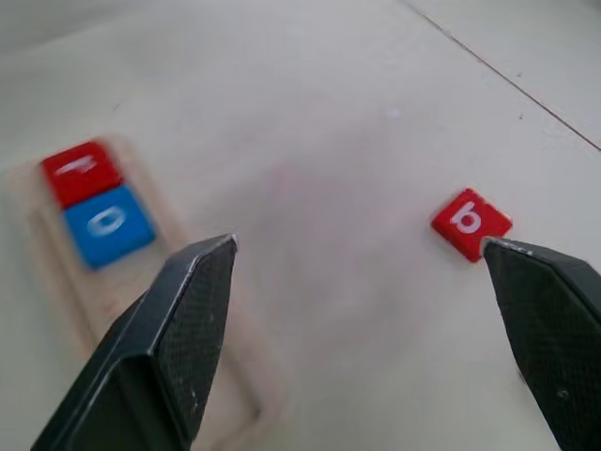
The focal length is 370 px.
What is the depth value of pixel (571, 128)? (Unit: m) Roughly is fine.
Around 0.23 m.

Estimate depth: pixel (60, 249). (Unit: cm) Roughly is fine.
About 15 cm from the camera.

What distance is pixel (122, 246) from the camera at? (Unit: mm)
It's about 149 mm away.

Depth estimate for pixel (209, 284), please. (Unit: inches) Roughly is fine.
Close to 3 in.

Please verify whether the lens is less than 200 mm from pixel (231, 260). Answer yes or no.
yes

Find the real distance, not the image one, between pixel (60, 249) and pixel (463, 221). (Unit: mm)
Looks like 179 mm.

